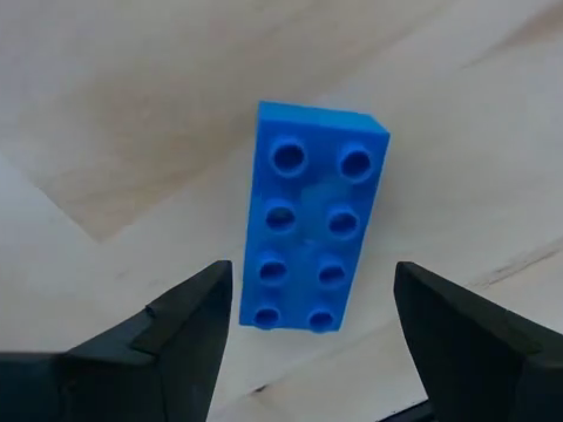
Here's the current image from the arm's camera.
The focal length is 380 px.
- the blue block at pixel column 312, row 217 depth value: 9.8cm
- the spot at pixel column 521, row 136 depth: 11.5cm
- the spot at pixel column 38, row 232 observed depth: 12.1cm
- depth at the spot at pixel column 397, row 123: 11.1cm
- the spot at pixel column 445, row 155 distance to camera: 11.6cm
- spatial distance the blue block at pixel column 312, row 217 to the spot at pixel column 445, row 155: 5.0cm
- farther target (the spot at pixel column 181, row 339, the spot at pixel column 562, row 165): The spot at pixel column 562, row 165
